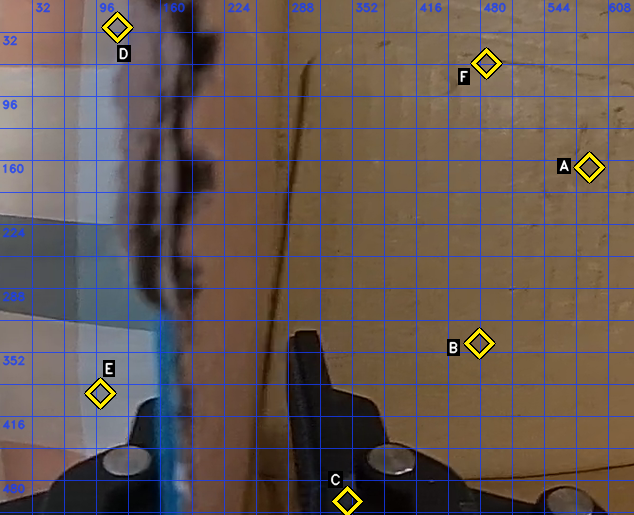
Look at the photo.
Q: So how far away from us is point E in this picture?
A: 6.5 inches
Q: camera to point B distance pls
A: 6.3 inches
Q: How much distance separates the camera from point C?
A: 3.0 inches
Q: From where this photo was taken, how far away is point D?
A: 5.8 inches
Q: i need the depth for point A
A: 6.1 inches
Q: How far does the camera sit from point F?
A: 5.8 inches
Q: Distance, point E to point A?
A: 6.2 inches
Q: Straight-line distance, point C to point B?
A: 3.7 inches
